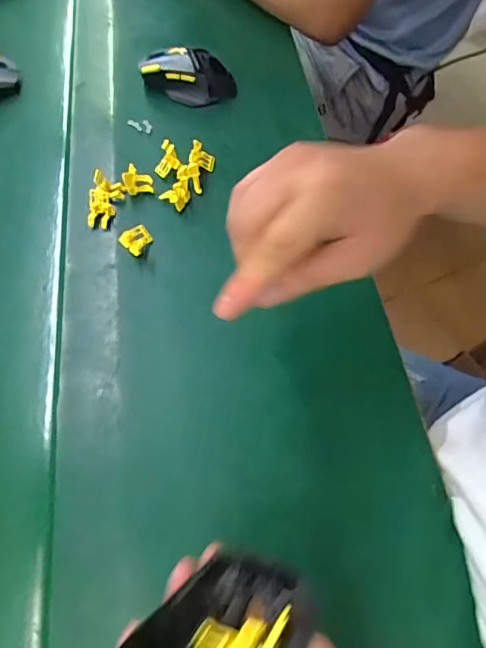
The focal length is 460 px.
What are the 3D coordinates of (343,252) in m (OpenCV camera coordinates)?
(0.059, -0.042, 0.266)

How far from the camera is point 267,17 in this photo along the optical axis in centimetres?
65.1

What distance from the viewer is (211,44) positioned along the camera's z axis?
2.127 feet

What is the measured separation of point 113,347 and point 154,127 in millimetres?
283

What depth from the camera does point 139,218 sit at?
18.29 inches

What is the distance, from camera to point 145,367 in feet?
1.277

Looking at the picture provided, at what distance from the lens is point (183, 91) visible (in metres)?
0.542

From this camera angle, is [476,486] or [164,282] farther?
[164,282]

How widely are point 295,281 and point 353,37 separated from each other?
0.633m

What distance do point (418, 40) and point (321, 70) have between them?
0.505 ft

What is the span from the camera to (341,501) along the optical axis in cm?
36.1

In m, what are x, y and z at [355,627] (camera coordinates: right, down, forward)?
(0.077, 0.208, 0.312)

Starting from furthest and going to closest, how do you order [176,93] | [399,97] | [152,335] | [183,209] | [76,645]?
[399,97]
[176,93]
[183,209]
[152,335]
[76,645]

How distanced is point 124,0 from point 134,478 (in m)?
0.682

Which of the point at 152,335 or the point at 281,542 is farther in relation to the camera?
the point at 152,335

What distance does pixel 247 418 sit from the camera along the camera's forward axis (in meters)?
0.374

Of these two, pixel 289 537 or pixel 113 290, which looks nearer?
pixel 289 537

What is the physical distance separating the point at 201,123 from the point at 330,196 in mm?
338

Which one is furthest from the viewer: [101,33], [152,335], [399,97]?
[399,97]

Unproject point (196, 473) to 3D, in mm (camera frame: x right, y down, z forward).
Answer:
(-37, 117, 356)

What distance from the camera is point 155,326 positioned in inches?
16.21

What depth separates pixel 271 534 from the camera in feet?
1.132

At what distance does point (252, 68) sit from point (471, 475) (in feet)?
1.839
